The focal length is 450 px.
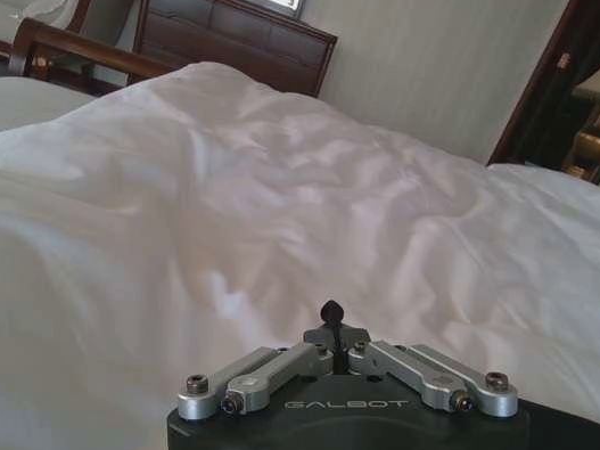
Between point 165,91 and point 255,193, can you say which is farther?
point 165,91

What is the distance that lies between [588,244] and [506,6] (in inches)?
118.36

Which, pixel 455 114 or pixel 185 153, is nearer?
pixel 185 153

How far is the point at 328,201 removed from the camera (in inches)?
20.90

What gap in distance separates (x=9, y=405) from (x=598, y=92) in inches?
102.65

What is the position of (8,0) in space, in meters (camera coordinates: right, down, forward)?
(-1.776, -1.367, 2.777)

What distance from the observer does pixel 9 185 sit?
0.25 metres

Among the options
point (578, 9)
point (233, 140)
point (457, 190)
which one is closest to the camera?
point (233, 140)

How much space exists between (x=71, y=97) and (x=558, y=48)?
3.30m

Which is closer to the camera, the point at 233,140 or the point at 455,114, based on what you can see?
the point at 233,140

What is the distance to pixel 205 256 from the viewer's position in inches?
13.47

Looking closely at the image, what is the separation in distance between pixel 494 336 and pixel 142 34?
2.80 meters

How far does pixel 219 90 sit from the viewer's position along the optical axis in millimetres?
976

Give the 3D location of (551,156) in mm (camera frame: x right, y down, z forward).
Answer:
(1910, -518, 3361)

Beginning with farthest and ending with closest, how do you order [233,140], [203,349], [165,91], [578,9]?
1. [578,9]
2. [165,91]
3. [233,140]
4. [203,349]

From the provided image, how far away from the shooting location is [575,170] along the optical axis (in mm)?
2344

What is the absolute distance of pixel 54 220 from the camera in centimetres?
23.4

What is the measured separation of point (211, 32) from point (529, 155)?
8.277 ft

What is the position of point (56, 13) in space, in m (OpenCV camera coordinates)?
(-1.293, -1.125, 2.411)

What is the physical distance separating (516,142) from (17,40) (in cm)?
329.8

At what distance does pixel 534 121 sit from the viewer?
11.080ft

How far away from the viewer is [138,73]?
1.36 m

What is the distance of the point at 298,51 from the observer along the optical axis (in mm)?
2754
